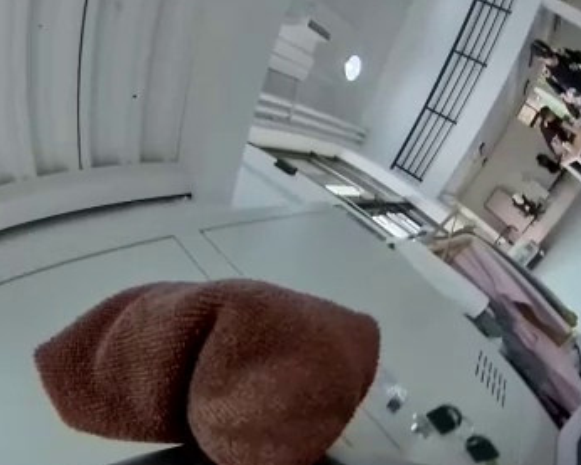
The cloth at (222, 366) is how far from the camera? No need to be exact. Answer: around 2 in
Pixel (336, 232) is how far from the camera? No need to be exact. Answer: around 15 in
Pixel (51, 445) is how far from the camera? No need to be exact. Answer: around 2 in
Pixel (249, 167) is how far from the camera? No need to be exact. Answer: around 78 in
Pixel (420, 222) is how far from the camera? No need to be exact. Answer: around 164 in
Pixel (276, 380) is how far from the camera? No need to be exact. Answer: around 2 in
